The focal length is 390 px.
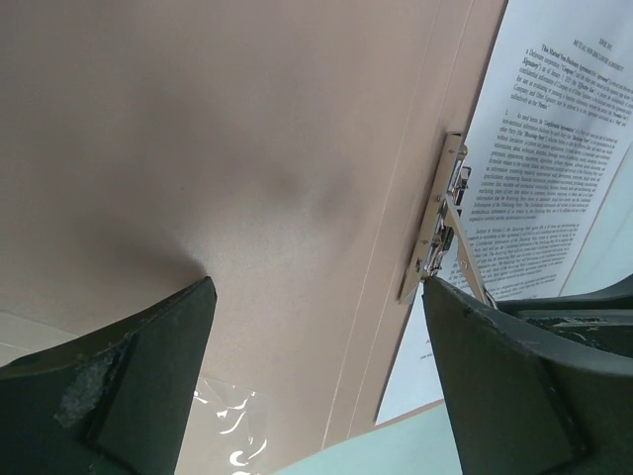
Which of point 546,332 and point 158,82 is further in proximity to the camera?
point 158,82

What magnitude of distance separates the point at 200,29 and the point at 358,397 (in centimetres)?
21.4

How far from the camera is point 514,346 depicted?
0.081m

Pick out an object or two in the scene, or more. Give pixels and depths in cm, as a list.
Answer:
- salmon folder (247, 148): 13.7 cm
- printed sheet (554, 148): 24.9 cm
- metal clip (439, 223): 20.8 cm

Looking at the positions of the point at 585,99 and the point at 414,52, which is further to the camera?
the point at 585,99

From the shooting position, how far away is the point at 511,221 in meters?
0.254

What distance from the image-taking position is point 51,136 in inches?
4.11

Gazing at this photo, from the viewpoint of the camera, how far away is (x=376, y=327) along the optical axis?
22.0 centimetres

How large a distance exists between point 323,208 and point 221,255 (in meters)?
0.047

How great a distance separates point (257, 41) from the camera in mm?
124

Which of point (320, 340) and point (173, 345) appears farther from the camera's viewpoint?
point (320, 340)

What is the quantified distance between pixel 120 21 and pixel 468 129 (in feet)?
0.516

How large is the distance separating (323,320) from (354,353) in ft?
0.130

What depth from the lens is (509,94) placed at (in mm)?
201

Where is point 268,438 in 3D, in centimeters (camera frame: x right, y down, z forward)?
(-3.0, 11.2, 20.8)

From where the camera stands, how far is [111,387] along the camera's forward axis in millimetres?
77

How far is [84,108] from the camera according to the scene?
0.348 ft

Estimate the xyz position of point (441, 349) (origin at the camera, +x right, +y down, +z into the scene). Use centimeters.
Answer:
(3.9, 3.8, 12.7)
